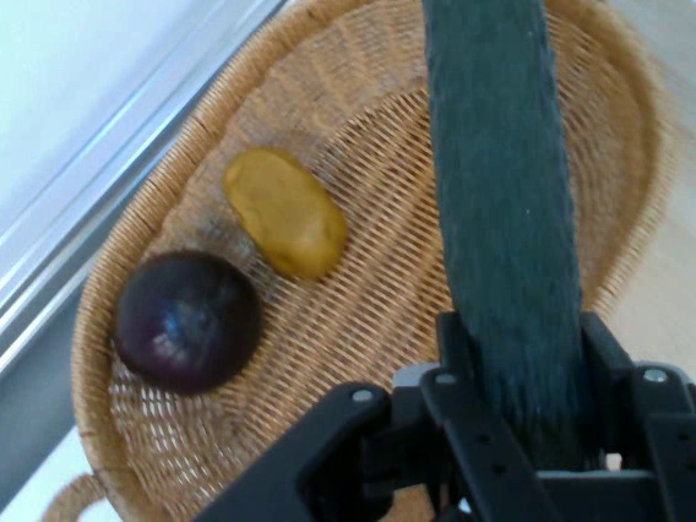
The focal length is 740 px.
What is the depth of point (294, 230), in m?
0.412
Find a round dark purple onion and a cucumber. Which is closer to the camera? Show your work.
Round dark purple onion: pixel (186, 321), depth ≈ 39.1 cm
Cucumber: pixel (499, 179), depth ≈ 15.9 cm
Depths: 15.9 < 39.1
Answer: cucumber
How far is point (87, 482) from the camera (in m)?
0.378
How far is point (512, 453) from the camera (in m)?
0.107
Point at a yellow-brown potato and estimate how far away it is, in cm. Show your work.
Position in the image: (284, 212)
Edge pixels: (241, 152), (330, 271)
Span in the image = √((330 − 241)² + (271 − 152)²) = 149 px
Real span ≈ 8.8 cm
Depth = focal length × real span / span in the image = 740 × 8.8 / 149 = 43.7 cm
